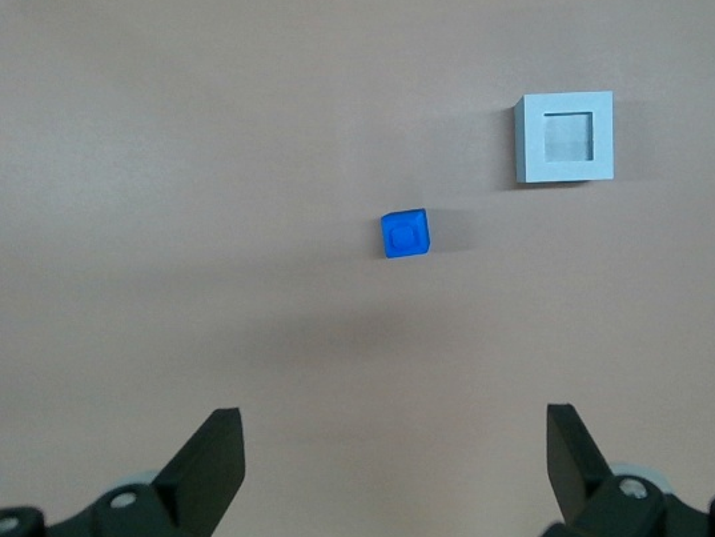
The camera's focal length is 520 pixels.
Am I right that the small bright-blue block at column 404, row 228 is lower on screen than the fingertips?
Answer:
no
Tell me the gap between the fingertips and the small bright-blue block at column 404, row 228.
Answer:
395 mm
